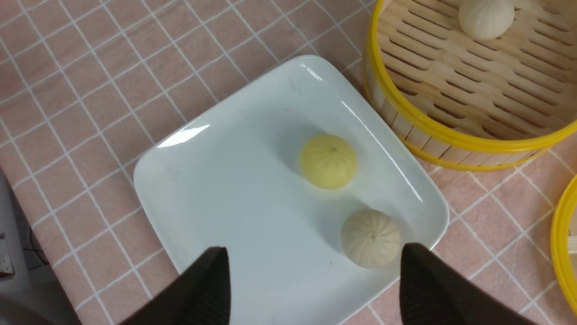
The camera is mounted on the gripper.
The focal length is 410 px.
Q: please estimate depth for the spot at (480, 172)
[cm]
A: Looks like 41.5 centimetres.
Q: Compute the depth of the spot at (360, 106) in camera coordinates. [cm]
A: The spot at (360, 106) sits about 43.0 centimetres away.
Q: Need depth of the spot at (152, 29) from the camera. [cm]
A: Around 49.3 centimetres.
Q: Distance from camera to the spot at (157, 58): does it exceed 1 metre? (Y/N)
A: N
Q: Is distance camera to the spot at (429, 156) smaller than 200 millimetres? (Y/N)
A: N
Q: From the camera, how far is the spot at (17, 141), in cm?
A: 45.2 centimetres or so.
